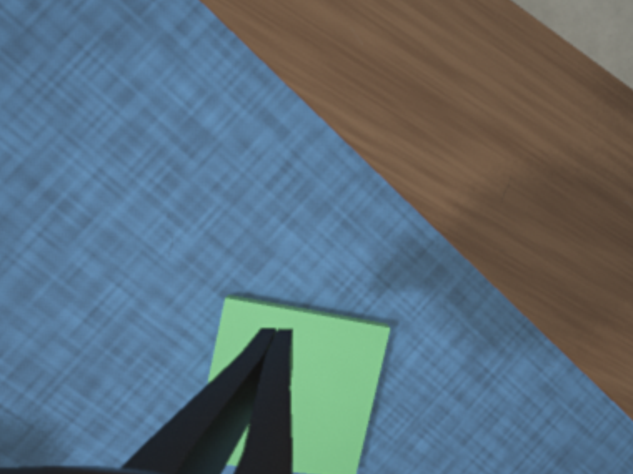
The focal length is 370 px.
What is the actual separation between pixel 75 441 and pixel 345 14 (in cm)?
25.0

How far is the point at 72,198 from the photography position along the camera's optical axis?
186mm

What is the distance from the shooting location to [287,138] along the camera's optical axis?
0.18 m

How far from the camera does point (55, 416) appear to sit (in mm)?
193

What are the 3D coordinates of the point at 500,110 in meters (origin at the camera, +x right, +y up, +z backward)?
(0.100, 0.068, -0.187)

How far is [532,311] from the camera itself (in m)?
0.20

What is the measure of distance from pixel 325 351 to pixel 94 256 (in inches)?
4.74

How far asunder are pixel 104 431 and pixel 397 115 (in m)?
0.22

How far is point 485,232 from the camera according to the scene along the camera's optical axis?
0.19m

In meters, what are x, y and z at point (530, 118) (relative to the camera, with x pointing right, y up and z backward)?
(0.117, 0.065, -0.188)

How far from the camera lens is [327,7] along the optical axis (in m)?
0.18

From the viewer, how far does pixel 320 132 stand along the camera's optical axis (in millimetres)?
185

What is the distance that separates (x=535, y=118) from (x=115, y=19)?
0.697 feet

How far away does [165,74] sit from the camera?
182mm

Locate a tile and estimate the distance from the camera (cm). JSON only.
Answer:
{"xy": [320, 378], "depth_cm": 18.7}
